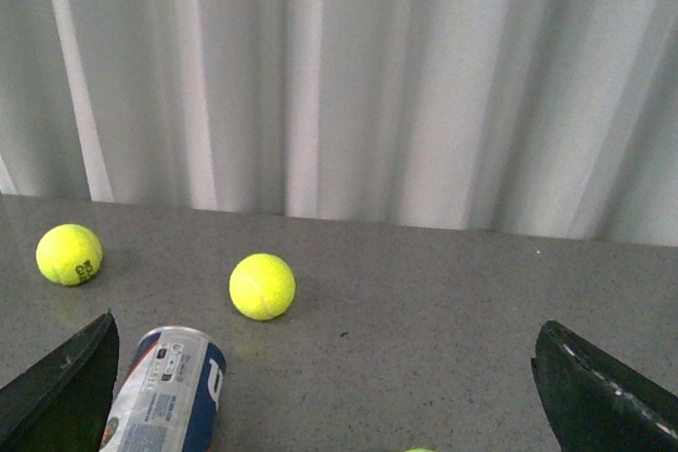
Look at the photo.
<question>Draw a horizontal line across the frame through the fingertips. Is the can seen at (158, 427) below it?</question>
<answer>yes</answer>
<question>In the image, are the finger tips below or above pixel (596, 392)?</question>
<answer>above</answer>
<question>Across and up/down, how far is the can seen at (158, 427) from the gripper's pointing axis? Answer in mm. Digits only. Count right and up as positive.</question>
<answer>-89, -220</answer>
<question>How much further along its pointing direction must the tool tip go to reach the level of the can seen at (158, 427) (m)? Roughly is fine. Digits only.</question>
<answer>0.14</answer>
